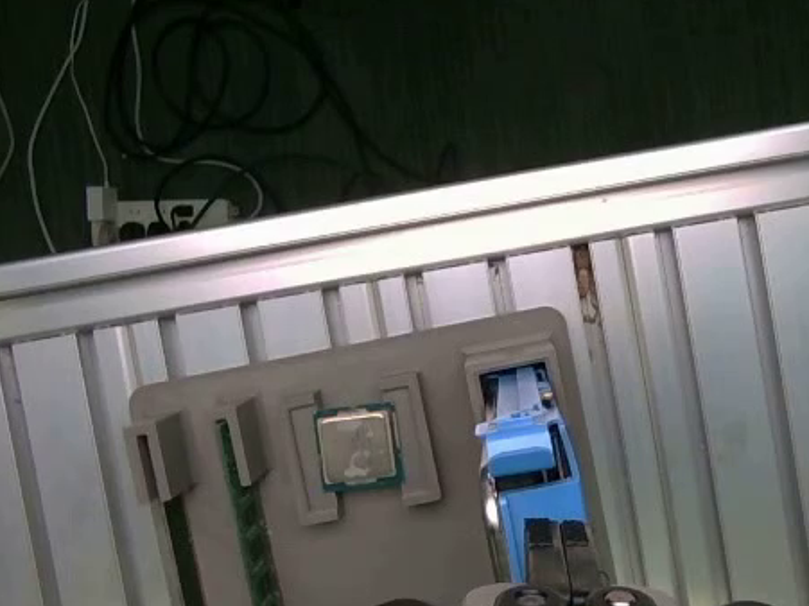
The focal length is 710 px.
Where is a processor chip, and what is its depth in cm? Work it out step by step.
Location: (359, 454)
Edge pixels: (353, 408), (363, 486)
Size in the image = sqrt((363 - 353)^2 + (486 - 408)^2) = 79 px
Actual size ≈ 3.6 cm
Distance = focal length * actual size / size in the image = 710 * 3.6 / 79 = 32.4 cm
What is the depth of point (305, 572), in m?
0.33
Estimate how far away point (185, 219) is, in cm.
117.1
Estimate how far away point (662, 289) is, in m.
0.34
